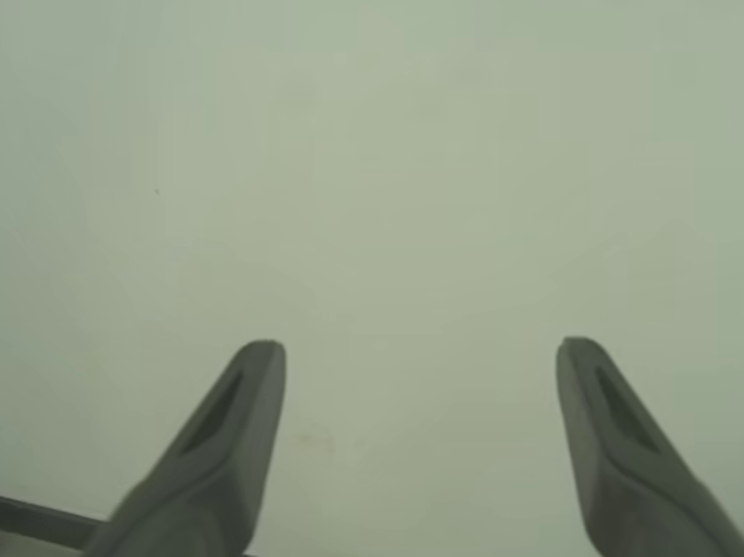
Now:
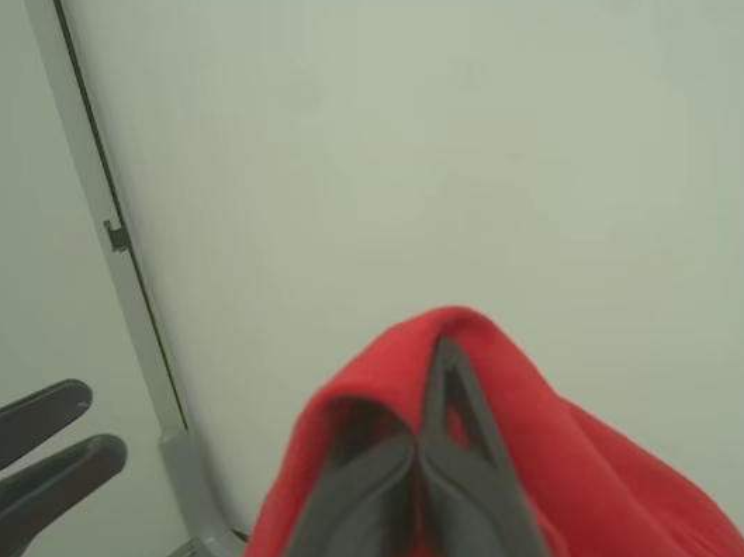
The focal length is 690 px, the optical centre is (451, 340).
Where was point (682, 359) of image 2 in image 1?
[293, 222]
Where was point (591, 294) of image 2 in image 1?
[206, 160]
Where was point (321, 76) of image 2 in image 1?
out of view
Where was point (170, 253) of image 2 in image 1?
out of view
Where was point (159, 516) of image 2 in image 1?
out of view
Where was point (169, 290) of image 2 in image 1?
out of view
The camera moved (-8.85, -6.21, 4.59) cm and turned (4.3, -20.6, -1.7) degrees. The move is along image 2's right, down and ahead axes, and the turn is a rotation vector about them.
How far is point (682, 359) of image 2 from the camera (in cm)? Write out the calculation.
In image 1: (293, 222)
Lens distortion: small
Without the rotation = (293, 222) rotated by (-4.3, 20.6, 1.7) degrees = (547, 276)
Shift in x = 547 − 682 = -135 px
Pixels from centre = 547 − 451 = 96 px
Depth = (focal length × move right − pixels from centre × move ahead) ÷ shift = (690 × (-8.85) − 96 × 4.59) ÷ (-135) = (-6106.5 − 440.64) ÷ (-135) = -6547.14 ÷ (-135) = 48.5 cm
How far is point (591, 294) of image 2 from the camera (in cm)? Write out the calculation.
In image 1: (206, 160)
Lens distortion: small
Without the rotation = (206, 160) rotated by (-4.3, 20.6, 1.7) degrees = (470, 220)
Shift in x = 470 − 591 = -121 px
Pixels from centre = 470 − 451 = 19 px
Depth = (focal length × move right − pixels from centre × move ahead) ÷ shift = (690 × (-8.85) − 19 × 4.59) ÷ (-121) = (-6106.5 − 87.21) ÷ (-121) = -6193.71 ÷ (-121) = 51.2 cm
